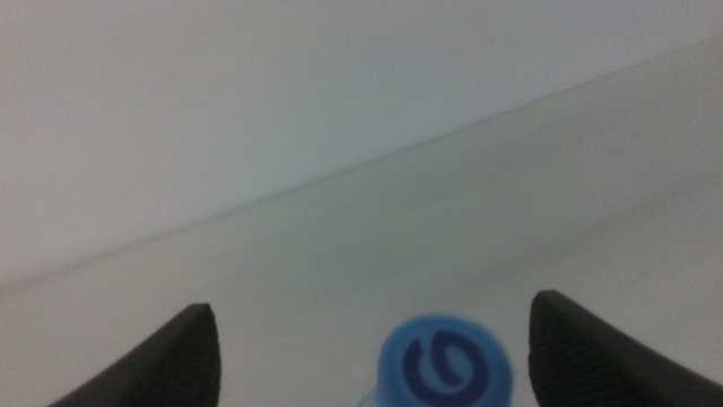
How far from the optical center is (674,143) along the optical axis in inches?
17.17

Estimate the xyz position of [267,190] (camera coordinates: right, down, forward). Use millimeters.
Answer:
(-83, -13, 427)

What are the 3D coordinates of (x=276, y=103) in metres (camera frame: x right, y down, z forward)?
(-0.067, -0.076, 0.377)

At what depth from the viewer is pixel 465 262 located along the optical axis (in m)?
0.354

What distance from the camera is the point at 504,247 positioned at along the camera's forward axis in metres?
0.362

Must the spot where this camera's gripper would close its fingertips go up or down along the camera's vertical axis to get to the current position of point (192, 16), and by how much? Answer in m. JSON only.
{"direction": "up", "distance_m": 0.145}

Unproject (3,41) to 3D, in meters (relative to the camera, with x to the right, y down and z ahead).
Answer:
(-0.200, -0.091, 0.281)

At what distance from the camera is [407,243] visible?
372 millimetres

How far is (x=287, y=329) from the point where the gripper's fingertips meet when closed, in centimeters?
21.7

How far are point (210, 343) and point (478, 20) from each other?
36.7cm

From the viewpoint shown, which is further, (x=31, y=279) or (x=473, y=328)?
(x=31, y=279)

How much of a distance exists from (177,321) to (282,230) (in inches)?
11.45

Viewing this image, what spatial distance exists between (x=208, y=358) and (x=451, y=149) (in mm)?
372

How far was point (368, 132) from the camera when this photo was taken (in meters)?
0.433

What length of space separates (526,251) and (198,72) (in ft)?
0.832

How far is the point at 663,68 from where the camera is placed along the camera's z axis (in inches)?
20.74

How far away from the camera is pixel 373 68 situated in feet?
1.290

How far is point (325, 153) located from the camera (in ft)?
1.403

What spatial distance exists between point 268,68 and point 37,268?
225 mm

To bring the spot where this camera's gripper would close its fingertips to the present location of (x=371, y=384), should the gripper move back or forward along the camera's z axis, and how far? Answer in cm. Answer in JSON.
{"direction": "forward", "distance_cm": 17.2}

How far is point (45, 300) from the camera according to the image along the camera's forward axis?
35.6 centimetres

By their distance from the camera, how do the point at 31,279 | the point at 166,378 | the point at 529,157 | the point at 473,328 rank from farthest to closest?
the point at 529,157 > the point at 31,279 > the point at 473,328 > the point at 166,378

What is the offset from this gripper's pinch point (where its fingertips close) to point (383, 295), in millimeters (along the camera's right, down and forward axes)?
(7, 31, 219)

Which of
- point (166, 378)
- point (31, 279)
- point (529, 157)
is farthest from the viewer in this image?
point (529, 157)

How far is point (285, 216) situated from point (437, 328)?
0.510 ft

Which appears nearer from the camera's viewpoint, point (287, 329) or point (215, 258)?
point (287, 329)

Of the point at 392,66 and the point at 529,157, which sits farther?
the point at 529,157
